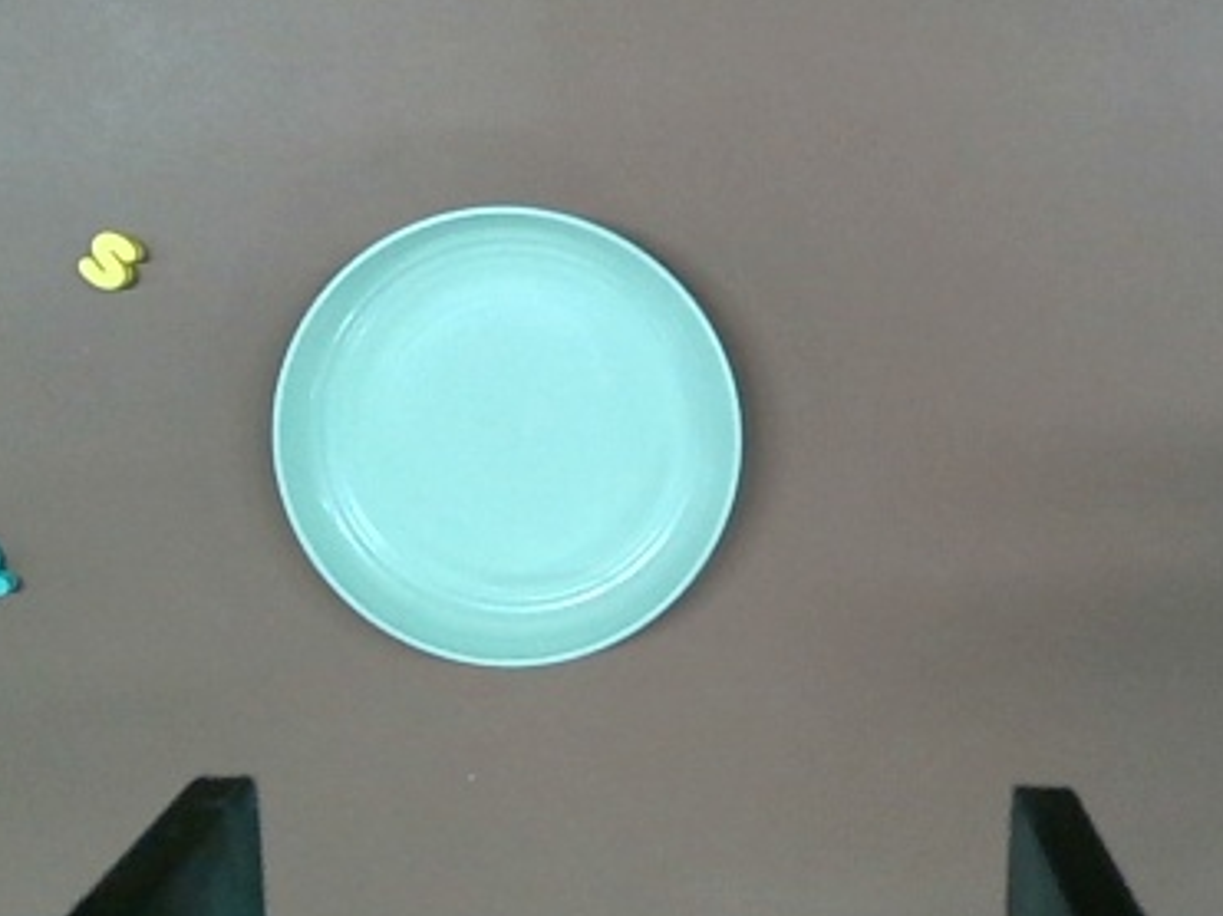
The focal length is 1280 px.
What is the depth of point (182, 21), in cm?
54.2
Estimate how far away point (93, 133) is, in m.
0.547
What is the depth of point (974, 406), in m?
0.570
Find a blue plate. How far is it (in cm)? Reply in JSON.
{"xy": [506, 397], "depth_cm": 56.0}
